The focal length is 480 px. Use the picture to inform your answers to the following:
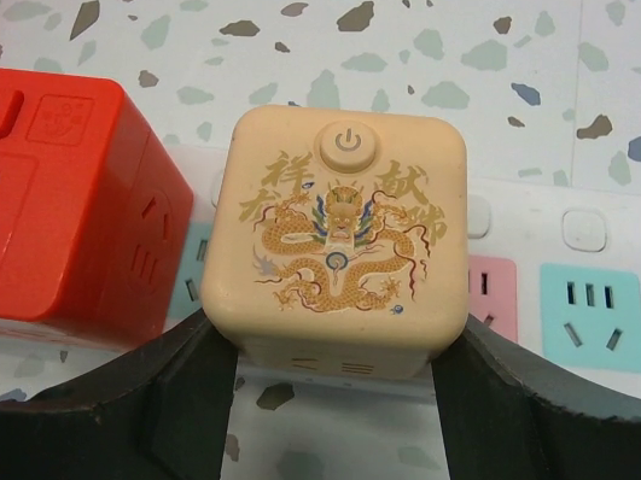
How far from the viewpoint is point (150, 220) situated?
144 mm

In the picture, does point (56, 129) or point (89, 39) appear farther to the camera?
point (89, 39)

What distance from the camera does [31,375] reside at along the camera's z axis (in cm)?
17.8

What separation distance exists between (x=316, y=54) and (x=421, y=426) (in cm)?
17.3

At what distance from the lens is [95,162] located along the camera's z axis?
107 millimetres

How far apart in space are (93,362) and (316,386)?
0.08 meters

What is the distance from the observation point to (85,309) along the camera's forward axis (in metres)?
0.11

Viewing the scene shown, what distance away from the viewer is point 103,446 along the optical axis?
0.210 ft

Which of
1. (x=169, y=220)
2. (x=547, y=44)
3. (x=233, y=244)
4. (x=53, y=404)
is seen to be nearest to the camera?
(x=53, y=404)

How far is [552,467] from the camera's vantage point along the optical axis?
2.33 inches

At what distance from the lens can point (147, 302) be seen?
0.498ft

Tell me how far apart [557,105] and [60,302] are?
216 mm

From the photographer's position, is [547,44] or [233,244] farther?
[547,44]

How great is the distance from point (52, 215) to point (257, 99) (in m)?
0.14

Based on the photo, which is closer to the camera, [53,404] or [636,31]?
[53,404]

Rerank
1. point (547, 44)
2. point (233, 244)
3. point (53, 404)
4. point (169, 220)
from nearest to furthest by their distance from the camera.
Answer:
point (53, 404) → point (233, 244) → point (169, 220) → point (547, 44)

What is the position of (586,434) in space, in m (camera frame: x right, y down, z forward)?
(0.029, 0.022, 0.051)

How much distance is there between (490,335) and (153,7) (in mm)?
232

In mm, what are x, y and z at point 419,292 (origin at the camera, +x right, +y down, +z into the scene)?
(20, 11, 95)

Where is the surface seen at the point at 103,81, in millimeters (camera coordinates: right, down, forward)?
(-51, -38, 114)

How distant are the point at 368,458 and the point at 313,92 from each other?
6.24 inches

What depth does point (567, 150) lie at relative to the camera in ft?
0.69

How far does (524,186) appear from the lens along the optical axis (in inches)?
7.98
